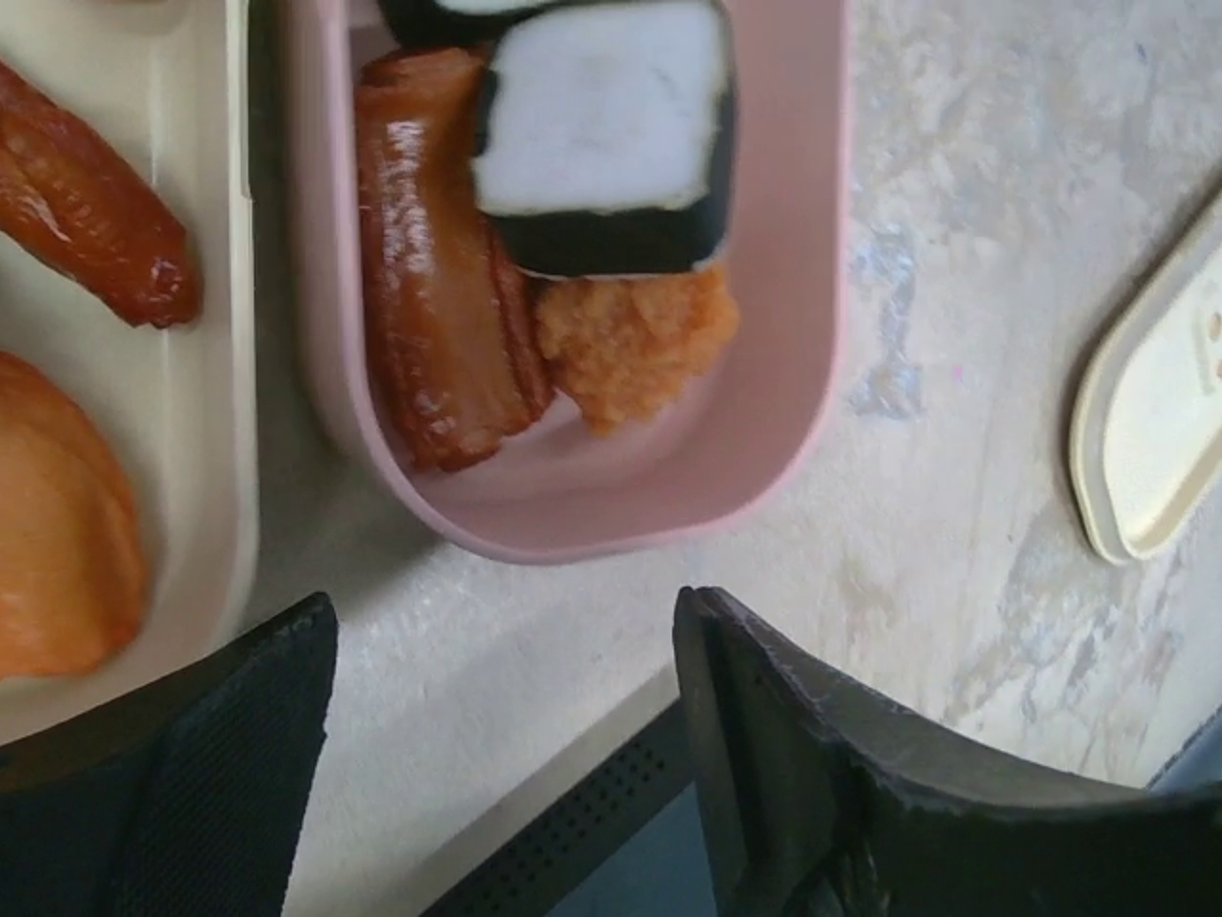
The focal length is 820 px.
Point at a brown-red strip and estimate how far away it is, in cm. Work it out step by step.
Location: (438, 268)
Opposite edges: (393, 54), (477, 460)
Size in pixels = sqrt((477 - 393)^2 + (460 - 54)^2) = 415 px
True size: about 7.1 cm
Distance from the camera = focal length * true size / size in pixels = 820 * 7.1 / 415 = 14.0 cm
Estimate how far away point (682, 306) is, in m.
0.15
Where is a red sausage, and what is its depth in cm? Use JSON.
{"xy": [8, 163], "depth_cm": 11.2}
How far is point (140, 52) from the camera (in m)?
0.14
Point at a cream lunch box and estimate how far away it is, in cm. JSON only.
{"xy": [207, 384], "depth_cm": 13.9}
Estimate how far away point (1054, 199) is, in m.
0.26
